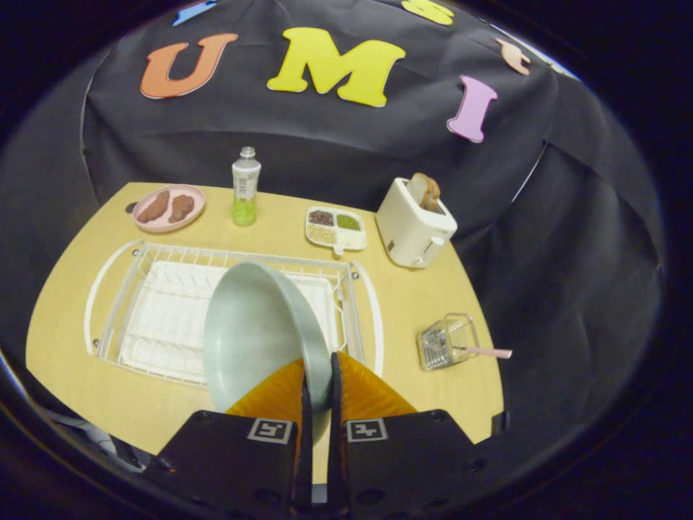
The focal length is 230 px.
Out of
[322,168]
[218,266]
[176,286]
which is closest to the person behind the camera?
[176,286]

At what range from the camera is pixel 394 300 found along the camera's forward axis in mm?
521

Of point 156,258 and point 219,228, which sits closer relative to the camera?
point 156,258

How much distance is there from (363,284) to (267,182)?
21.01 inches

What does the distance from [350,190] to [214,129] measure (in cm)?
53.9

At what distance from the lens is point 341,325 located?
420 mm

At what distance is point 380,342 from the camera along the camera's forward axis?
422 mm

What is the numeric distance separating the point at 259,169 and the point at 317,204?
0.945 ft

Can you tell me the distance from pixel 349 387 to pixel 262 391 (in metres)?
0.044

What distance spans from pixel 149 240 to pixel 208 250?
0.784ft

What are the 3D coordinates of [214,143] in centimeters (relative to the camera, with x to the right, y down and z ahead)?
(-42.3, -45.0, 57.9)

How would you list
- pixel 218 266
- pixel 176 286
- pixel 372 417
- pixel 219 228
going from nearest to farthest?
pixel 372 417 < pixel 176 286 < pixel 218 266 < pixel 219 228

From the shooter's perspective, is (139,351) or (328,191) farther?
(328,191)

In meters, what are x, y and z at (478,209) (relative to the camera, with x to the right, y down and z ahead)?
(0.580, -0.250, 0.869)

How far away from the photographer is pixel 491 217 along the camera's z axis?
89.3cm

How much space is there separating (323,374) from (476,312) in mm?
593

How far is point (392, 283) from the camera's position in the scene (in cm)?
55.8

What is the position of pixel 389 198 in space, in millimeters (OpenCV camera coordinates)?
(124, -200, 631)

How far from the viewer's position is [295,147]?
2.143 ft

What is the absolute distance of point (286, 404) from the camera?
0.083 metres

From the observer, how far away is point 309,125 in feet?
1.959

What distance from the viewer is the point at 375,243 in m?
0.653

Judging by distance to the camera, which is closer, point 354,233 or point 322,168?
point 354,233
